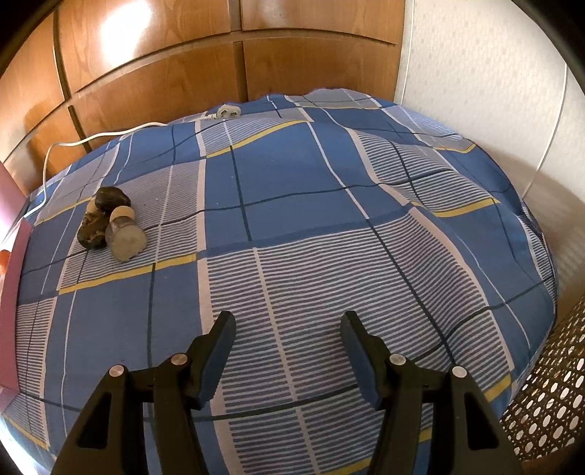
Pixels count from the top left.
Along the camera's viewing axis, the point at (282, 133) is 22.9 centimeters out.
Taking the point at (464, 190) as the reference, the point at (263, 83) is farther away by 19.3 centimeters.
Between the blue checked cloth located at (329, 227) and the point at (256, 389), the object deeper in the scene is the blue checked cloth located at (329, 227).
